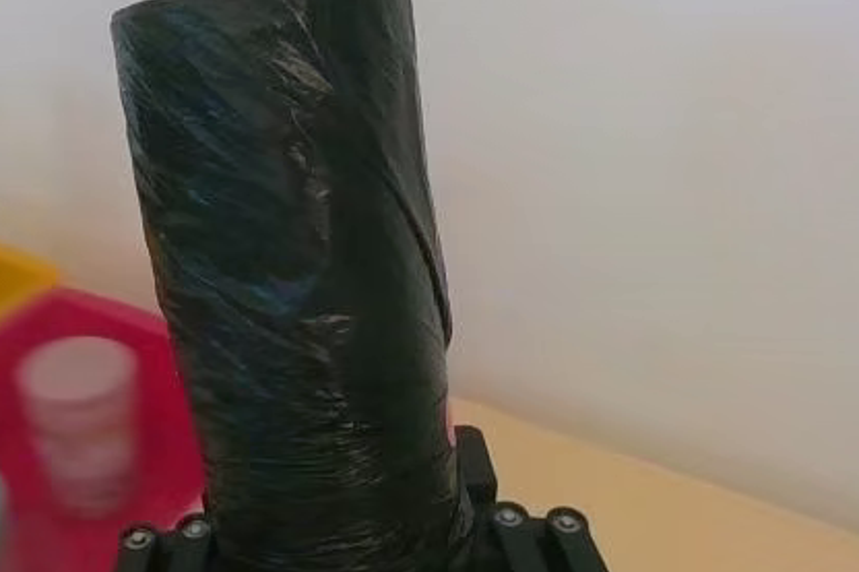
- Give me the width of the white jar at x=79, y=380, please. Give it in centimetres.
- The white jar at x=79, y=380: about 4.5 cm.
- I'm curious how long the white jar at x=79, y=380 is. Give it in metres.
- around 0.084 m
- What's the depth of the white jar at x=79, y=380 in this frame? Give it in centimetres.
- Somewhere near 36.8 cm.
